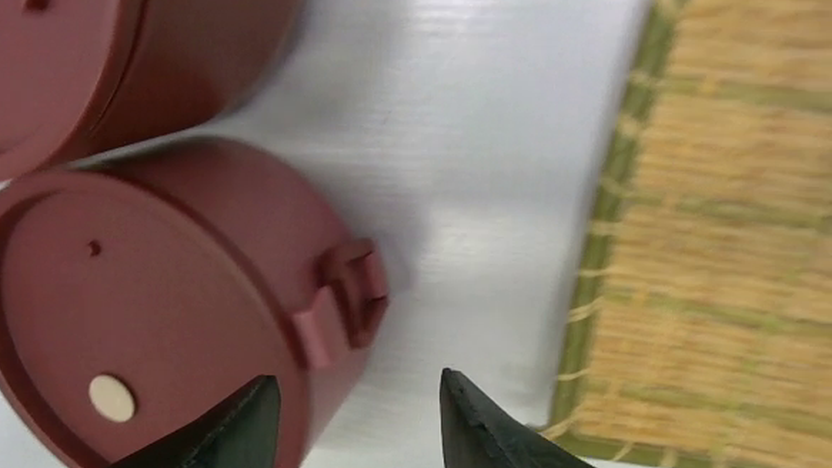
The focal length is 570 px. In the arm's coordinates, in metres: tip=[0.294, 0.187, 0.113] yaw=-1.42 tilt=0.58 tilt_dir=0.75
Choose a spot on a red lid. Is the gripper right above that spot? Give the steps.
Red lid: pixel (120, 317)
Where the gripper would land: (439, 278)
Offset right in the picture: about -0.104 m
Offset up in the picture: about -0.006 m
Picture right, in the arm's axes = (cos(yaw), sin(yaw)) = (cos(-1.42), sin(-1.42)) = (0.150, -0.989)
Picture up, in the arm's axes = (-sin(yaw), cos(yaw)) = (0.989, 0.150)
Move = offset right * picture right + offset up * picture up = -0.104 * (0.150, -0.989) + (-0.006) * (0.989, 0.150) = (-0.022, 0.102) m
Goal = tip + move = (0.294, 0.187) + (-0.022, 0.102) = (0.272, 0.289) m
Distance to move = sqrt((-0.022)^2 + 0.102^2) = 0.104 m
Lined up (within 0.02 m)? 0.104 >= 0.02, so no
